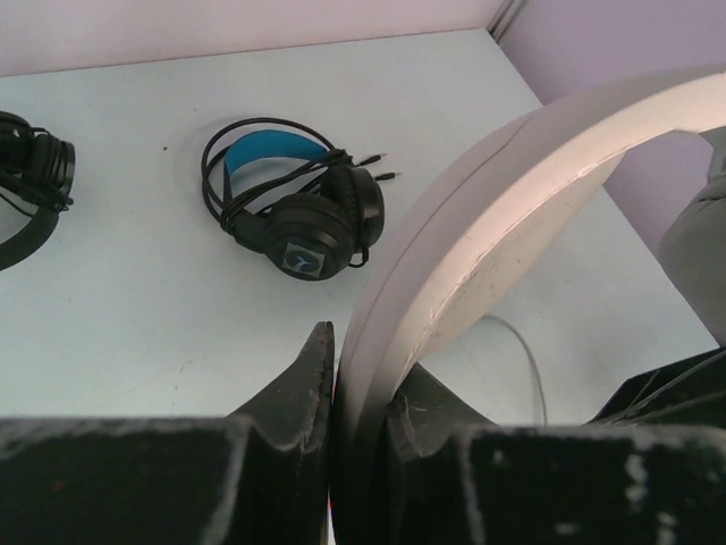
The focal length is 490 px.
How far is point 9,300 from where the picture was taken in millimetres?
455

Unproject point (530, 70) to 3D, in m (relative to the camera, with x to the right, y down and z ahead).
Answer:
(0.323, -0.389, 0.934)

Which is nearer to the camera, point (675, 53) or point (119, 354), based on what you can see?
point (119, 354)

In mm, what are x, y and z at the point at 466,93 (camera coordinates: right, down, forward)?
(176, -302, 821)

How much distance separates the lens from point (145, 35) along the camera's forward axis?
0.598m

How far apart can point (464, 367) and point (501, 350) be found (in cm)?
6.3

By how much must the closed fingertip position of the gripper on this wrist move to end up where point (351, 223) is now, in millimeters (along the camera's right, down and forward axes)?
(-11, -70, 366)

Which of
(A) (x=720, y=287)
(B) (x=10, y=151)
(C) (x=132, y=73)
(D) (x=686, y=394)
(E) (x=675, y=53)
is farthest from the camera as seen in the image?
(E) (x=675, y=53)

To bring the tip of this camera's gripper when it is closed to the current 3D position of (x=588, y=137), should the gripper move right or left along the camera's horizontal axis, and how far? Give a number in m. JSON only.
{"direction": "right", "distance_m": 0.040}

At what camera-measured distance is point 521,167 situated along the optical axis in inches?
3.34

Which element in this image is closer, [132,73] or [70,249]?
[70,249]

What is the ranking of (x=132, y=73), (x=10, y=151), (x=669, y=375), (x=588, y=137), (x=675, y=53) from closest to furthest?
(x=588, y=137) < (x=669, y=375) < (x=10, y=151) < (x=132, y=73) < (x=675, y=53)

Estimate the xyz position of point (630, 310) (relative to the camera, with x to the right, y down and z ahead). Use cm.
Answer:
(40.3, 5.7, 72.7)

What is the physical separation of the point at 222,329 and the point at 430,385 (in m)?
0.446

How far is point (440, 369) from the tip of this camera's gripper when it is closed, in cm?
44.7

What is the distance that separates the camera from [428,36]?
2.805ft

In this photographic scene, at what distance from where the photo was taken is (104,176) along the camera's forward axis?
54.0 cm

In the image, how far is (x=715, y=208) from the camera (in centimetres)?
13.5

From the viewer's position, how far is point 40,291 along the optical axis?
1.532 ft

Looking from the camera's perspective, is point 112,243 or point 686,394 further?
point 112,243

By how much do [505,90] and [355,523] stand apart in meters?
0.892

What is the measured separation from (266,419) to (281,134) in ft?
1.827

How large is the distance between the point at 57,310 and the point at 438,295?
1.596ft

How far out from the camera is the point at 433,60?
83.2 cm

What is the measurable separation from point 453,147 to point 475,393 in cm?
38.0

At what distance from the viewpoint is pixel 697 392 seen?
26.9 centimetres

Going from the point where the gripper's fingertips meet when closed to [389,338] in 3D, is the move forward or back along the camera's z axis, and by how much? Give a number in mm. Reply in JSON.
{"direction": "back", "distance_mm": 62}
